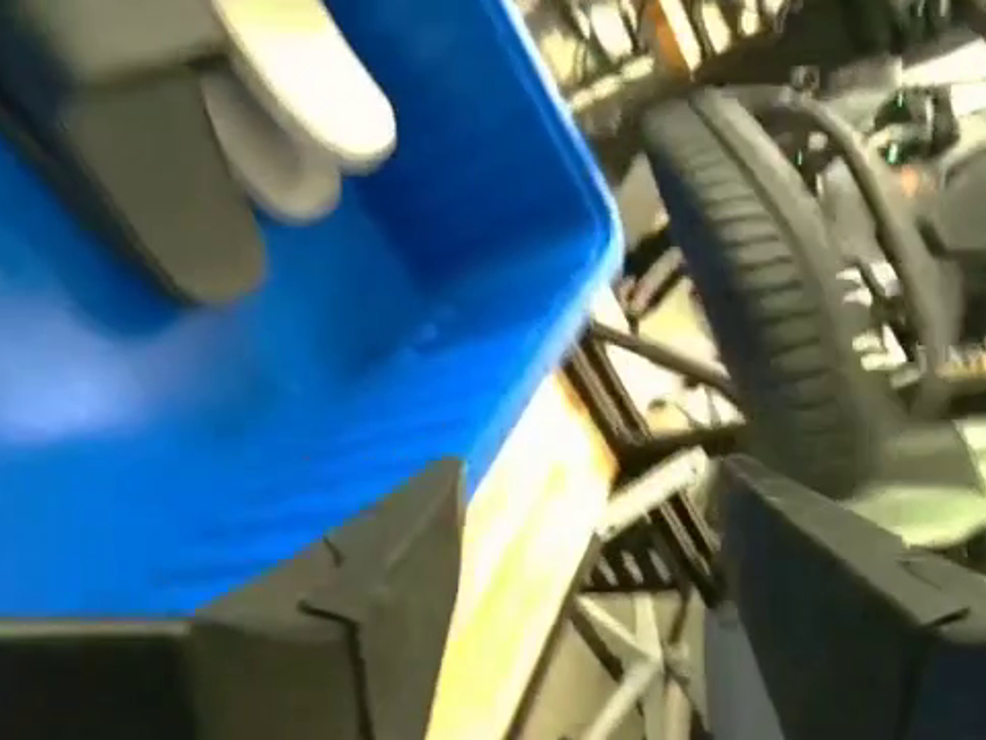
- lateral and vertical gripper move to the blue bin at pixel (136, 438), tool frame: 25.1 centimetres left, 11.2 centimetres down.
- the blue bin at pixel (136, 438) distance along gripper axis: 25.5 centimetres.
